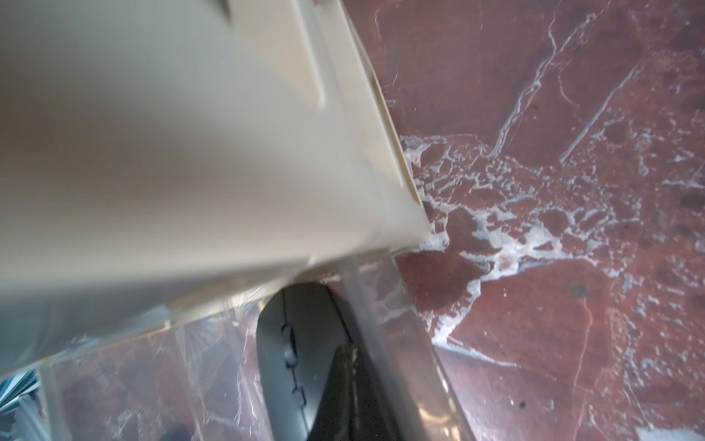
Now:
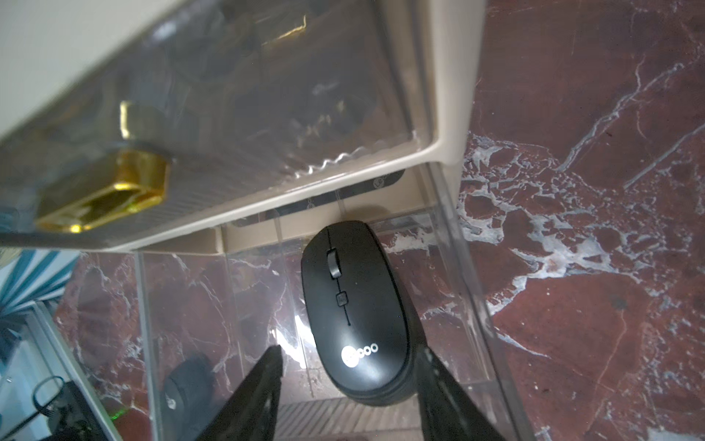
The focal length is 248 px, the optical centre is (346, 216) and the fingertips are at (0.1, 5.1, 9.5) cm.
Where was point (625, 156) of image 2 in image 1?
[555, 126]
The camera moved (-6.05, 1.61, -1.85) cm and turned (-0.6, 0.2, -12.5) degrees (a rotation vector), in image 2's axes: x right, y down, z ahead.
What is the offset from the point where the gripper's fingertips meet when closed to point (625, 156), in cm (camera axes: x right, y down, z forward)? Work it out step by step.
Match in image 1: (555, 126)
Lens distortion: small
With the camera's turn undone = (555, 126) rotated by (0.6, -0.2, 12.5) degrees = (569, 171)
Shift in x = 569 - 625 = -56 px
Pixels from centre = 569 - 346 = 223 px
Depth = (focal length * move right - pixels from centre * move ahead) / shift = (248 * (-6.05) - 223 * (-1.85)) / (-56) = (-1500.4 - (-412.55)) / (-56) = -1087.85 / (-56) = 19.4 cm
Right of the camera ≈ 22.0 cm
Down from the camera ≈ -4.4 cm
From the fingertips = (right, down, depth) - fingertips = (22.0, -4.4, 19.4) - (0.1, 5.1, 9.5) = (21.9, -9.5, 9.9) cm
Would closing now pinch that exact spot? no
